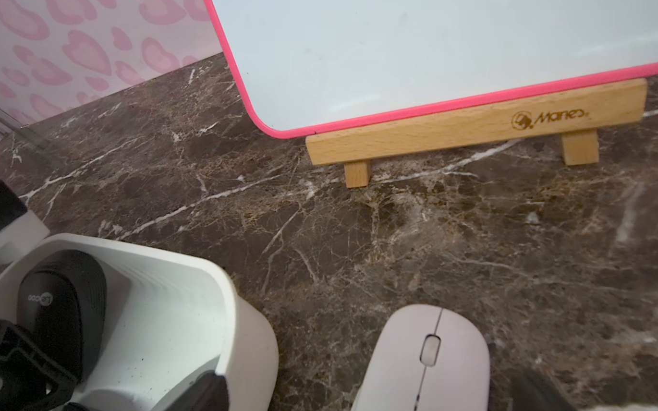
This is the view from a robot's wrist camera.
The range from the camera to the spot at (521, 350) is 0.161 m.
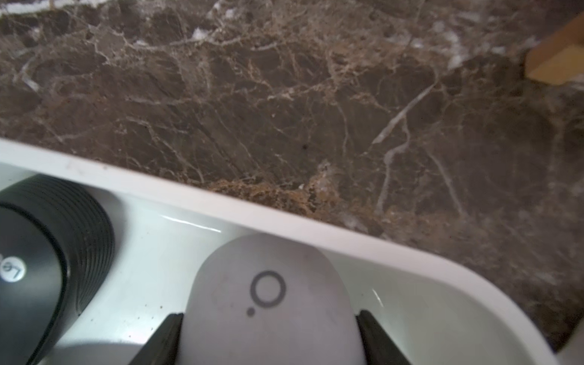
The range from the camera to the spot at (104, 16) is 0.127 m.
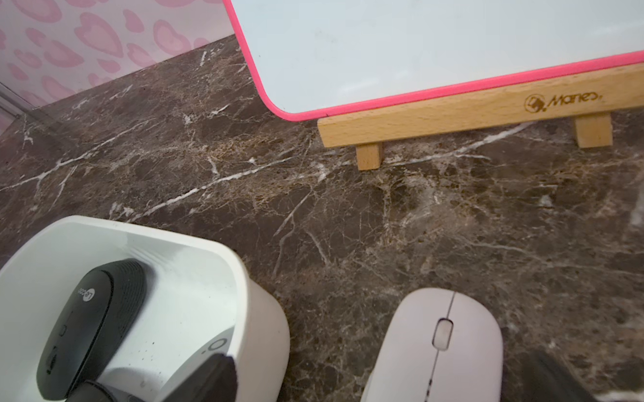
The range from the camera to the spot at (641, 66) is 0.136 m.
